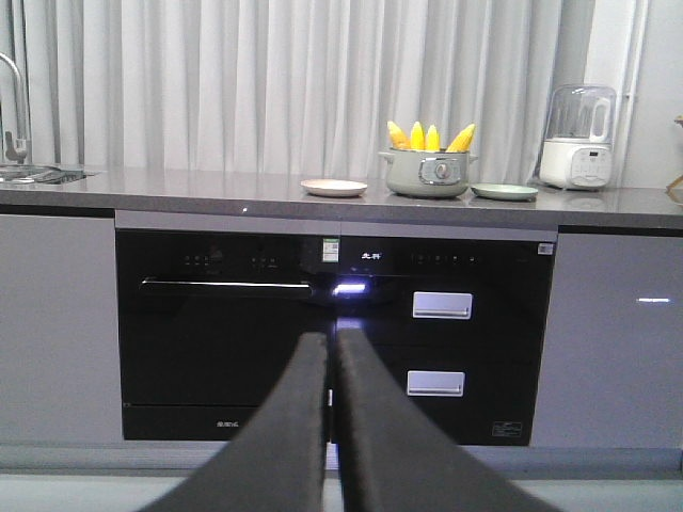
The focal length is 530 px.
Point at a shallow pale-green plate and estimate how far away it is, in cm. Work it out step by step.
Pixel: (504, 193)
Opposite edges: (473, 192), (537, 192)
Apparent size = 537 − 473 = 64 px
Physical size ≈ 17.6 cm
Depth = focal length × physical size ÷ apparent size = 530 × 17.6 ÷ 64 = 145.8 cm
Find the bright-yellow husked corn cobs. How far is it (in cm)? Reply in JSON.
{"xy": [431, 138], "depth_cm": 161.9}
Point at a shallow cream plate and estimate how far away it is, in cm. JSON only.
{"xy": [334, 189], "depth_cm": 142.3}
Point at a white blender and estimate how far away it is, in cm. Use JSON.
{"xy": [575, 140], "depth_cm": 181.4}
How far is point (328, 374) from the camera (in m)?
0.097
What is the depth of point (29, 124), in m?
1.873
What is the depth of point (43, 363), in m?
1.410
